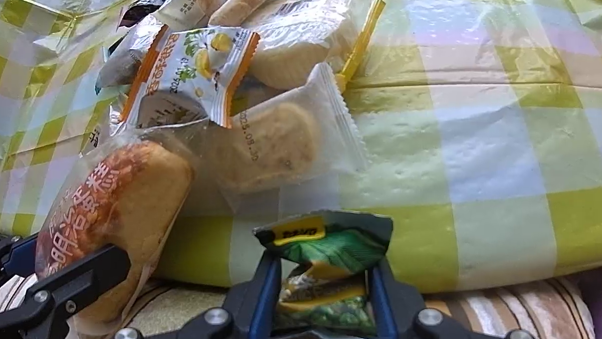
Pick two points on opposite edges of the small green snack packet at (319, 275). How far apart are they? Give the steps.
Physical size ≈ 4.1 cm
Edge pixels: (316, 327), (324, 210)
Size in pixels = sqrt((324 - 316)^2 + (327 - 210)^2) = 117 px
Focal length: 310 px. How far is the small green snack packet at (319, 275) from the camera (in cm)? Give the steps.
Distance = focal length * physical size / size in pixels = 310 * 4.1 / 117 = 10.9 cm
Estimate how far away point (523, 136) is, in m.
0.150
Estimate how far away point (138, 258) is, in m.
0.126
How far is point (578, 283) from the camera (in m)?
0.126
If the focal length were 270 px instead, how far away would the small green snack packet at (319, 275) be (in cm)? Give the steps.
Distance = focal length * physical size / size in pixels = 270 * 4.1 / 117 = 9.5 cm
